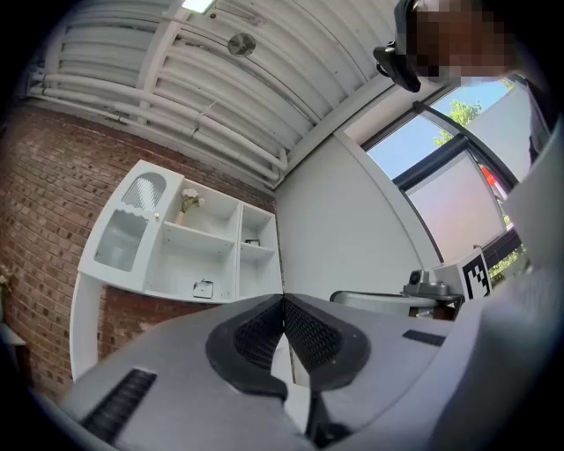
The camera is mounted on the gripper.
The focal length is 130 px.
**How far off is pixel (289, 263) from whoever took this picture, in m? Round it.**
1.2 m

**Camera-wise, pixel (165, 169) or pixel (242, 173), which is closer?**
Pixel (165, 169)

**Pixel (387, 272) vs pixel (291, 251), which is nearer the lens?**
Pixel (387, 272)

